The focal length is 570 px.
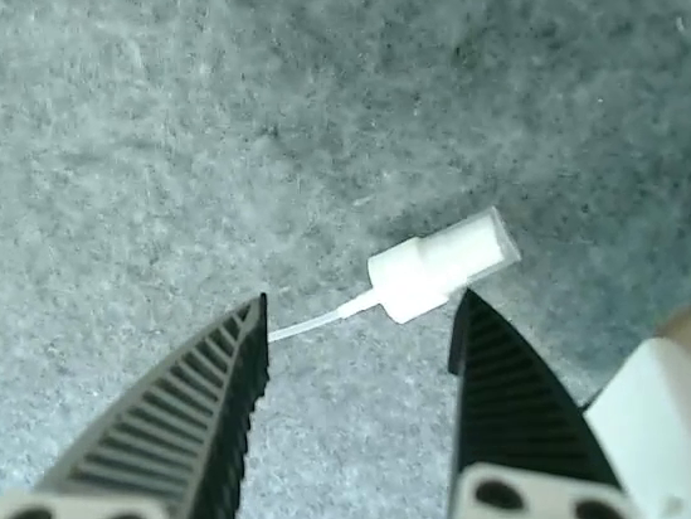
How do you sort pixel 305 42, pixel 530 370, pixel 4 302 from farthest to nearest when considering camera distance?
pixel 4 302
pixel 305 42
pixel 530 370

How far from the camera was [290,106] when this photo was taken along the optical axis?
0.179 m

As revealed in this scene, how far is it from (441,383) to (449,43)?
0.355 ft

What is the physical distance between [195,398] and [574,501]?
0.199 ft

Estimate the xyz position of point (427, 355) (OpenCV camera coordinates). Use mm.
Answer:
(27, 32, 193)

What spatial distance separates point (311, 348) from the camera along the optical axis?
0.666 feet

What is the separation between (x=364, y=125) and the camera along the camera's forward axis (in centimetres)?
17.5

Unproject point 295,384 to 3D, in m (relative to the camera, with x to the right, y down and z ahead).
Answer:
(-0.019, 0.046, 0.209)

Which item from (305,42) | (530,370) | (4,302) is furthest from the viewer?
(4,302)

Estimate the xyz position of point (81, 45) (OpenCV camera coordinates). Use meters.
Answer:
(-0.091, -0.074, 0.192)

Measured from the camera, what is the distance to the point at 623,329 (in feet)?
0.573

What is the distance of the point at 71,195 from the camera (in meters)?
0.211

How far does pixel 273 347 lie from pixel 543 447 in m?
0.133

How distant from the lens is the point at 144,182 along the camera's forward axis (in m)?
0.201

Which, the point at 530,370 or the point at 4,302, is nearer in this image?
the point at 530,370

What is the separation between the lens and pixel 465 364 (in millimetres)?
107

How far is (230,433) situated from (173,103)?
0.128 meters

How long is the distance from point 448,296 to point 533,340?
33mm

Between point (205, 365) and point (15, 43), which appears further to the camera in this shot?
point (15, 43)

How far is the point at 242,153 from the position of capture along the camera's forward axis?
0.615ft

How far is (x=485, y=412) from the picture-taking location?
9.4 centimetres

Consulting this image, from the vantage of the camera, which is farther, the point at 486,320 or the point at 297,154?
the point at 297,154

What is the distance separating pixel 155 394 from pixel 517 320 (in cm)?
12.1
